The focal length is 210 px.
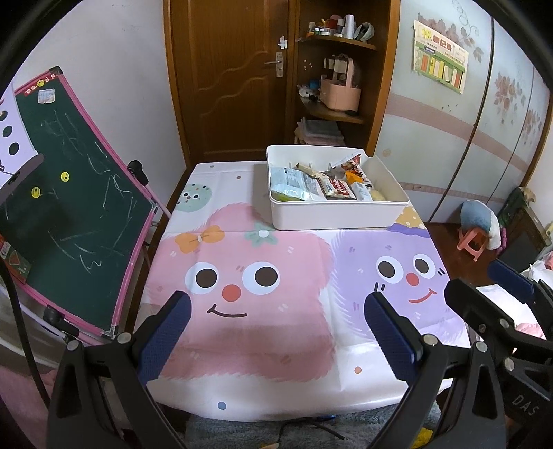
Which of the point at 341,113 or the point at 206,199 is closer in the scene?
the point at 206,199

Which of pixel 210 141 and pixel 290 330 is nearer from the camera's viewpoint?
pixel 290 330

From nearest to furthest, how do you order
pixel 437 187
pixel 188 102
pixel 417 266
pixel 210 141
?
pixel 417 266
pixel 437 187
pixel 188 102
pixel 210 141

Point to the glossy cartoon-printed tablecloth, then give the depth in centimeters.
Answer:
[263,345], 29.7 centimeters

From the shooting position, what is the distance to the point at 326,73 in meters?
1.133

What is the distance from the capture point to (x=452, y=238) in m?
1.342

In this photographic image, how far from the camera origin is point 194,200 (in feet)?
1.709

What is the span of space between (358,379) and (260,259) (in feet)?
0.920

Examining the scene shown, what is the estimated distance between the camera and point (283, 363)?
278mm

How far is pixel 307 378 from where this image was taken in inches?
10.29

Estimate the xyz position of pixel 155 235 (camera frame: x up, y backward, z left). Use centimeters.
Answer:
(-1.1, -119.1, 75.7)

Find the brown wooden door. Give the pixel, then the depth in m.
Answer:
[238, 79], 1.193 m

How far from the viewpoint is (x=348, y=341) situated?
299 mm

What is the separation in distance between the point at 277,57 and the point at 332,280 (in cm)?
146.0

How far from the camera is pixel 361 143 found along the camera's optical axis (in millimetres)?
999

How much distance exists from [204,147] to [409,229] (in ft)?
5.326

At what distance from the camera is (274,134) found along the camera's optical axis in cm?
154.4

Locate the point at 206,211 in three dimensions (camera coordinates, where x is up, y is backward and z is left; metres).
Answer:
(0.054, -0.492, 0.166)

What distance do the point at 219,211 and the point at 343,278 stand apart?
316mm
